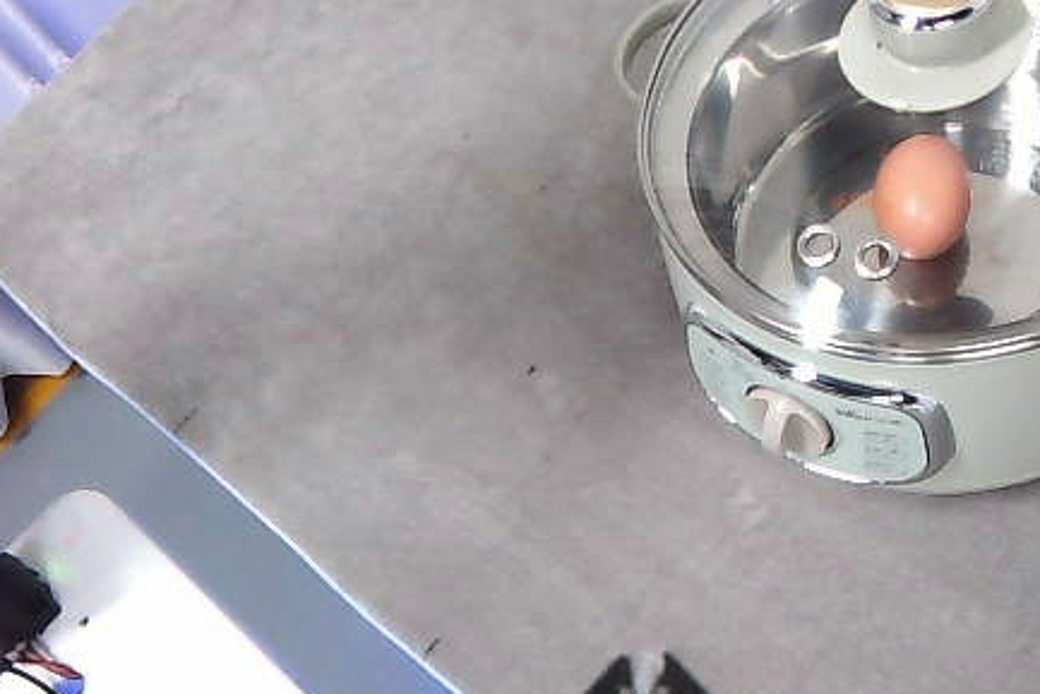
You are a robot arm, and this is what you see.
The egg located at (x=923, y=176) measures 1.5 in across.
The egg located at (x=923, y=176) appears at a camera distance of 17.6 in.
